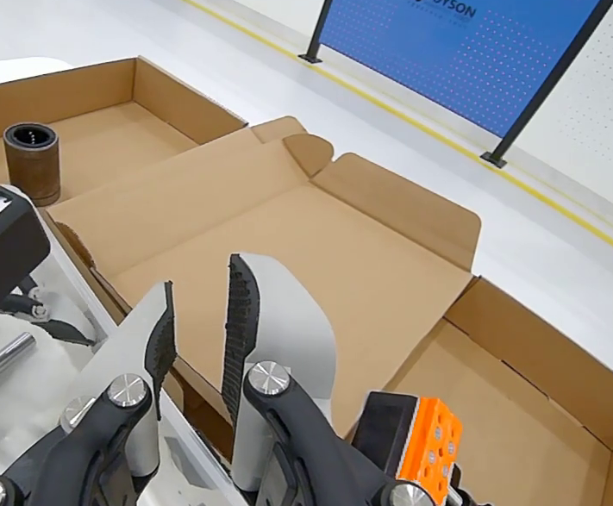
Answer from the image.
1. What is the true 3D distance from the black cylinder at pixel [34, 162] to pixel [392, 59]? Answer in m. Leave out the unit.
2.67
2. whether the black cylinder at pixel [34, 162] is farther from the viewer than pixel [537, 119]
No
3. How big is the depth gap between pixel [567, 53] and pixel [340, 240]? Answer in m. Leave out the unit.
1.84
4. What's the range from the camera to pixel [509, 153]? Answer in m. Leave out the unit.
2.58
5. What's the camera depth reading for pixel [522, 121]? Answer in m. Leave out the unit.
2.49
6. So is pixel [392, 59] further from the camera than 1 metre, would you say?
Yes
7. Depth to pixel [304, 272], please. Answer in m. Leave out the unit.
0.39
